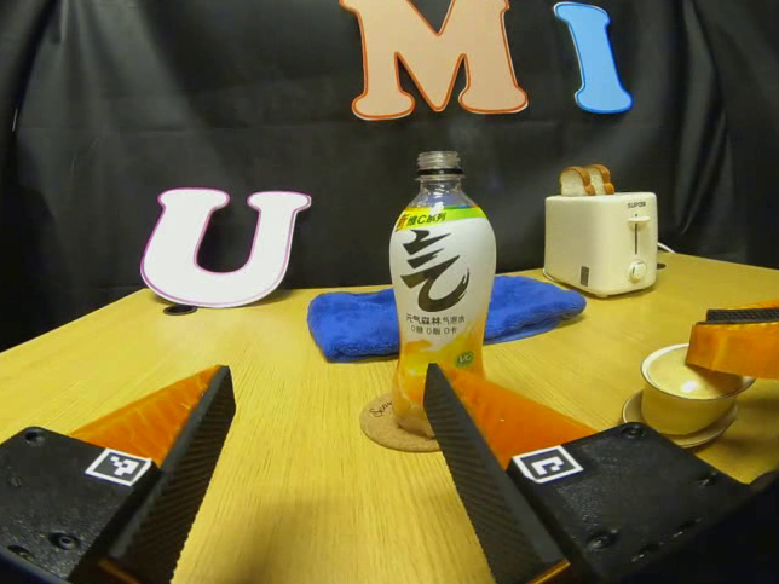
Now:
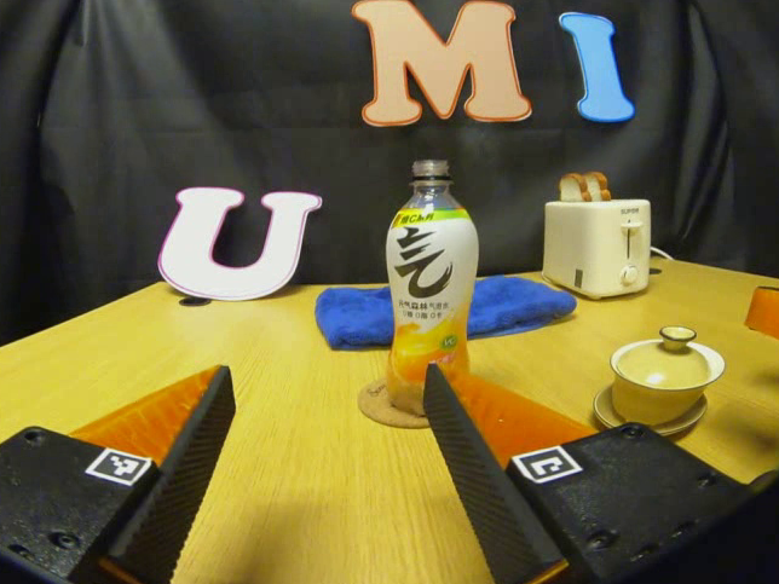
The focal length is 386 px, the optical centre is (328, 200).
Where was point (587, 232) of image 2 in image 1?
[592, 227]
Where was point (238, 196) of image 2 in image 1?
[224, 197]
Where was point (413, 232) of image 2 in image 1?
[422, 236]
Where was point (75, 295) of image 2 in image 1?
[57, 304]
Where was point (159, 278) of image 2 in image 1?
[142, 285]
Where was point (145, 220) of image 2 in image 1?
[127, 224]
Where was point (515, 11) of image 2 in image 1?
[509, 0]
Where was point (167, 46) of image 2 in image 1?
[148, 42]
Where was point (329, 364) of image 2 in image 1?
[325, 376]
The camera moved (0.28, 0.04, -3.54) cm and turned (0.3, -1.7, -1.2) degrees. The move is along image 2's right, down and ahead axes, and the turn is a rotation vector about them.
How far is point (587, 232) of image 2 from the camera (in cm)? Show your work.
Match in image 1: (592, 227)
Lens distortion: too large to triangulate
Depth by eye ≈ 46.3 cm
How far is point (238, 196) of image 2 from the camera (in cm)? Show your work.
Match in image 1: (224, 197)
Lens distortion: small
With the camera's turn undone = (224, 197) rotated by (-0.3, 1.7, 1.2) degrees = (236, 197)
Shift in x = 236 − 238 = -2 px, too small to triangulate
Depth by eye ≈ 75.6 cm
